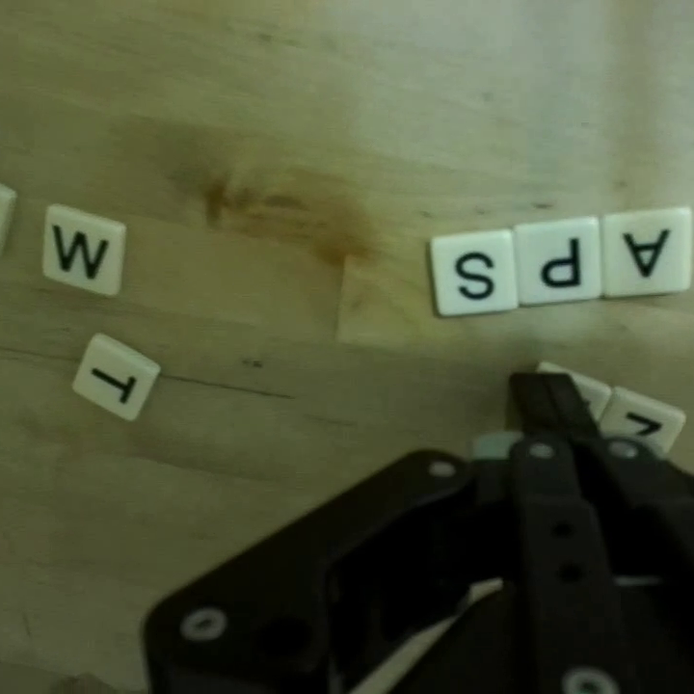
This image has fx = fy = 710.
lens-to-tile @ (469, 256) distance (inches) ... 6
